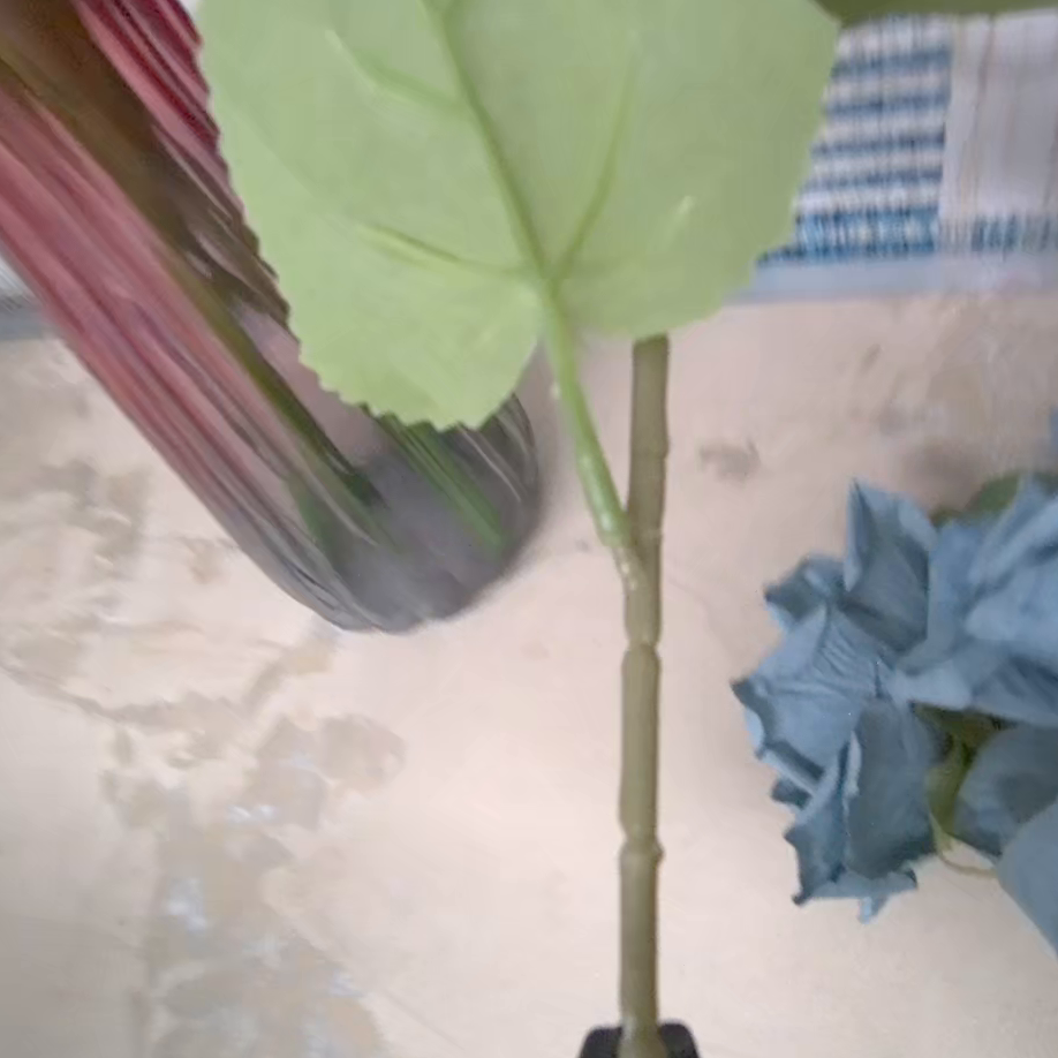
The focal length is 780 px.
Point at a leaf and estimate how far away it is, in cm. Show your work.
Position in the image: (521, 136)
Endpoints: (239, 190), (794, 190)
Span in the image = 794 − 239 = 555 px
Physical span ≈ 6.3 cm
Depth = focal length × physical span / span in the image = 780 × 6.3 / 555 = 8.9 cm
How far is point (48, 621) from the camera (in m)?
0.337
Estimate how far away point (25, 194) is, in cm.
15.3
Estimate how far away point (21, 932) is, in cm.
28.1
